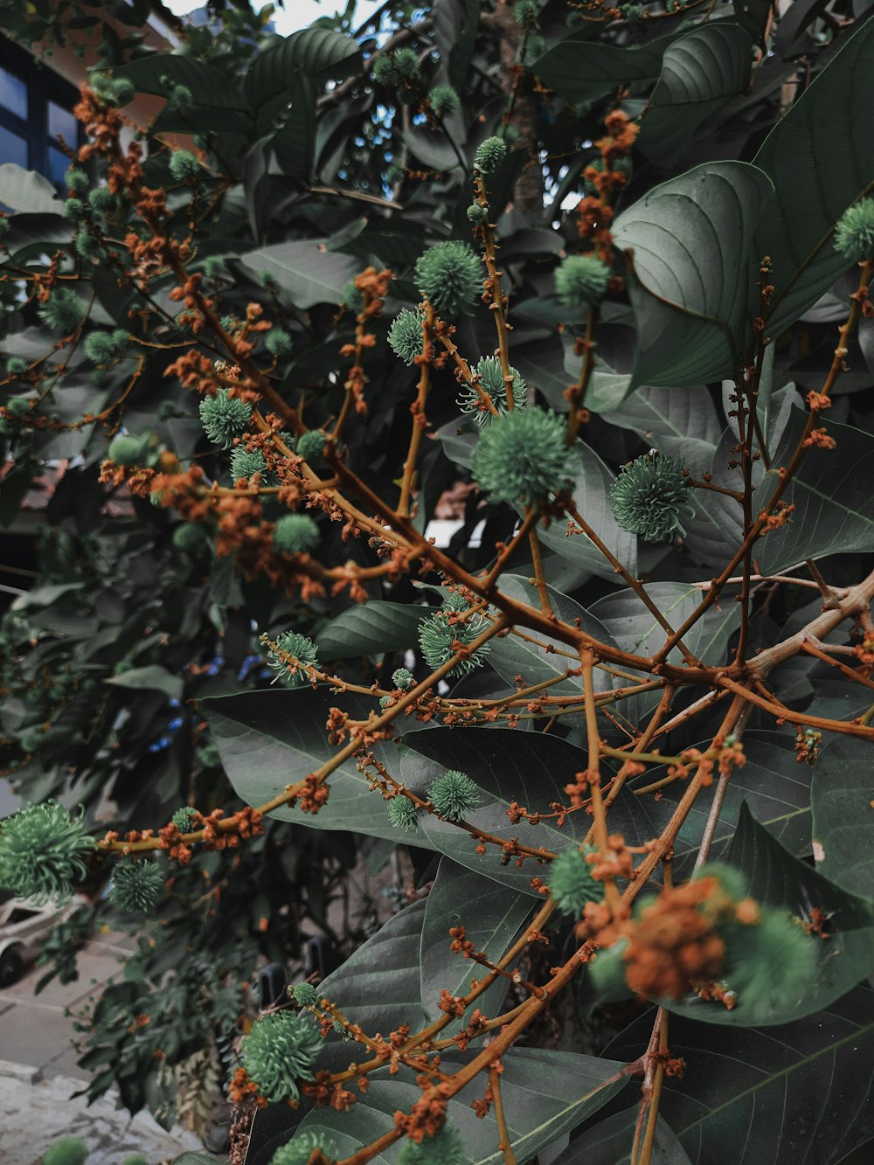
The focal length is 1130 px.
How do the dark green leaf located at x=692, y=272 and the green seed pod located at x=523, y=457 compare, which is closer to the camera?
the green seed pod
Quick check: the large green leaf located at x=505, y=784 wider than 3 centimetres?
yes
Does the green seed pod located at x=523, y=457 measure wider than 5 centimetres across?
no
